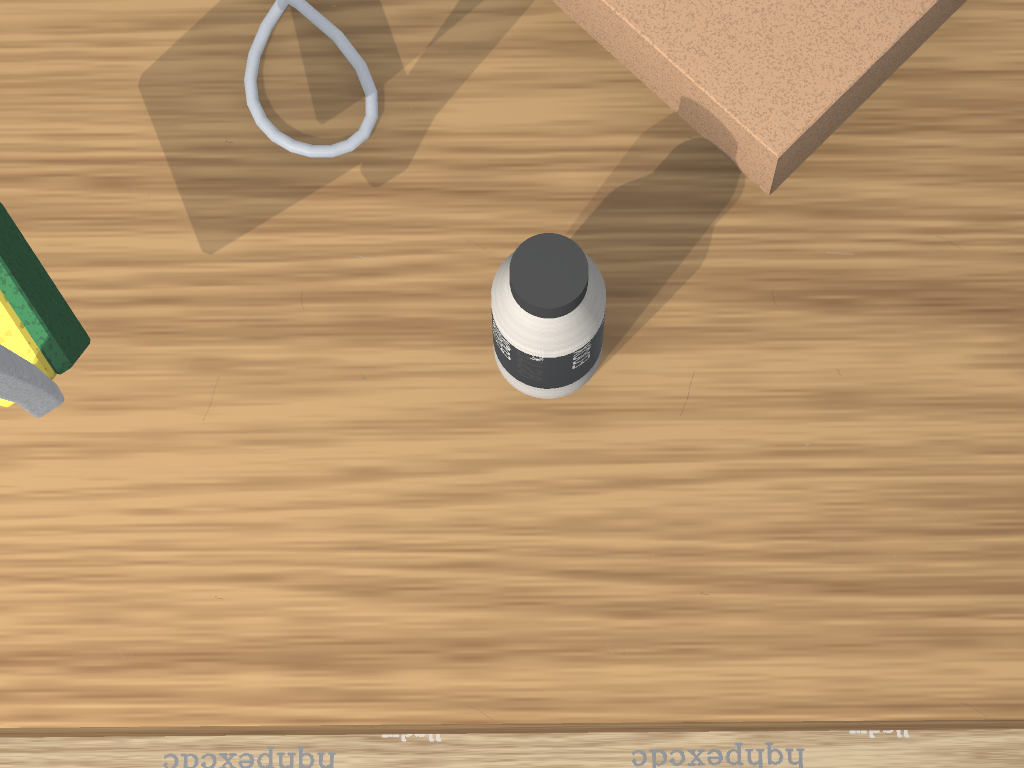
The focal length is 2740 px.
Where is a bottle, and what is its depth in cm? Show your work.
Pixel: (548, 316)
Endpoints: (492, 315), (604, 315)
Apparent span = 604 - 492 = 112 px
Physical span ≈ 4.3 cm
Distance = focal length × physical span / apparent span = 2740 × 4.3 / 112 = 105.2 cm
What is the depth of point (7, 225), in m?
0.958
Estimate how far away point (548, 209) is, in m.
1.145
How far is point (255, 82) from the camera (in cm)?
115.7
